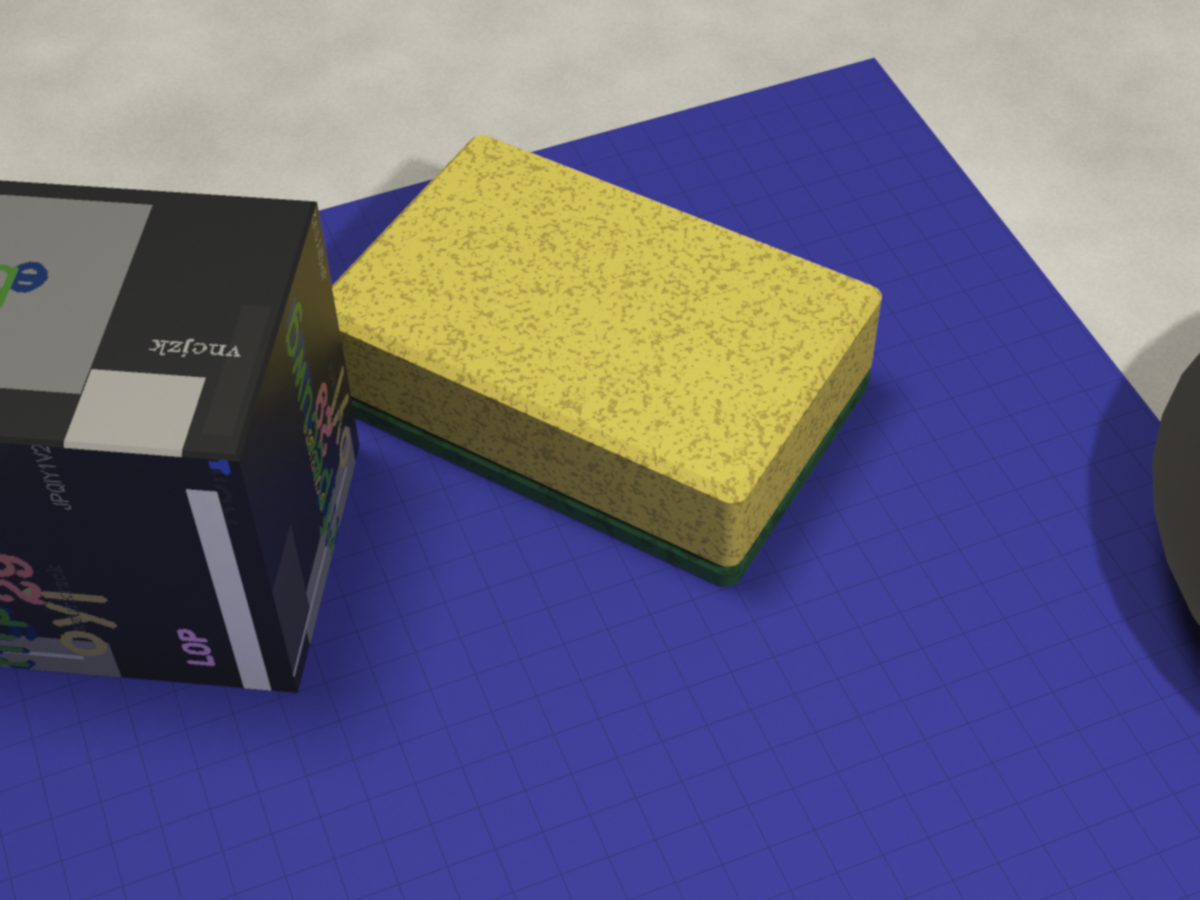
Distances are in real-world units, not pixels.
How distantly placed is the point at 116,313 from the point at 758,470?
12.4 cm

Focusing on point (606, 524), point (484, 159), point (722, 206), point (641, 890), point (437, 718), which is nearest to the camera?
point (641, 890)

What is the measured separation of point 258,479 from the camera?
32.5cm

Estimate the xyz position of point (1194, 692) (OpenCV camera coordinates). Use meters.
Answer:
(0.116, 0.047, 0.366)

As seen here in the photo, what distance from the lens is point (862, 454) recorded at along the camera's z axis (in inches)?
15.95

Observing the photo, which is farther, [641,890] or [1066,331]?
[1066,331]

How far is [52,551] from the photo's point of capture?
339 millimetres

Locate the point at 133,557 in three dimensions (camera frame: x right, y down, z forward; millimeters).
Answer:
(-84, 19, 337)

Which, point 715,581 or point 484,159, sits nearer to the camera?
point 715,581

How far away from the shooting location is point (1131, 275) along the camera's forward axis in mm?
443

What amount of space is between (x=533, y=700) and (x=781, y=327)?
0.303 feet

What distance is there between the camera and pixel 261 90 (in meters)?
0.49

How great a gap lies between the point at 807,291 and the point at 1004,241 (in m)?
0.08

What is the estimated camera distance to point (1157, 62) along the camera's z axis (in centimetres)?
49.3

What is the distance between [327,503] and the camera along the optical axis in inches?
14.98

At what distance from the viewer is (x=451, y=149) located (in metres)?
0.47

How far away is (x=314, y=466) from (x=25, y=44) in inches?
7.97
